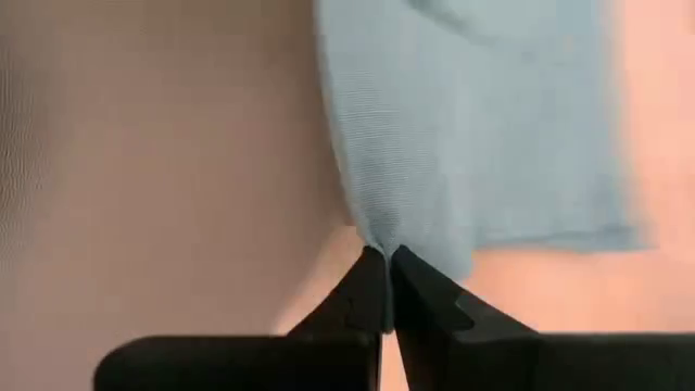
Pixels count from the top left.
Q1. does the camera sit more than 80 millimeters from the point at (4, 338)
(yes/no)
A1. yes

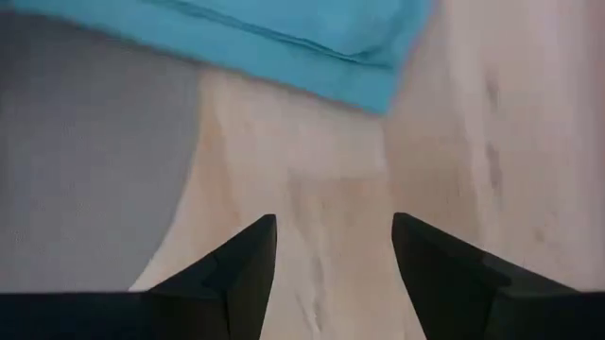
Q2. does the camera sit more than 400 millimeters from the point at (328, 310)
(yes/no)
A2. no

